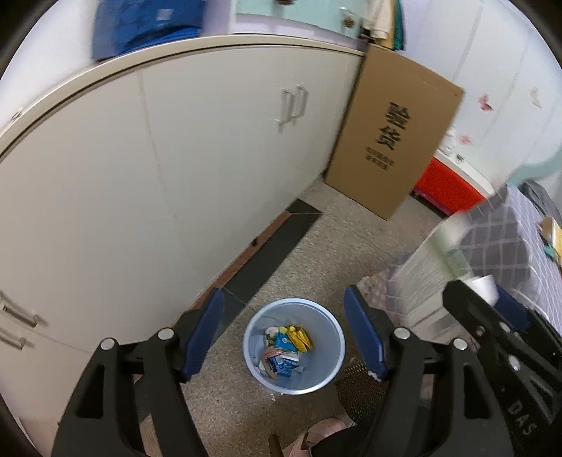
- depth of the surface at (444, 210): 1.18 meters.
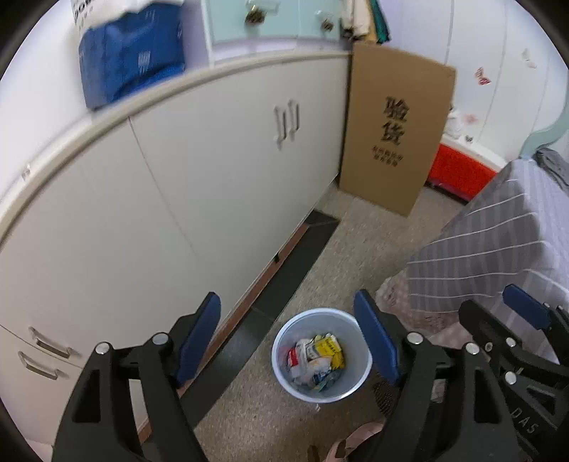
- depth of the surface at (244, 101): 0.38 meters.
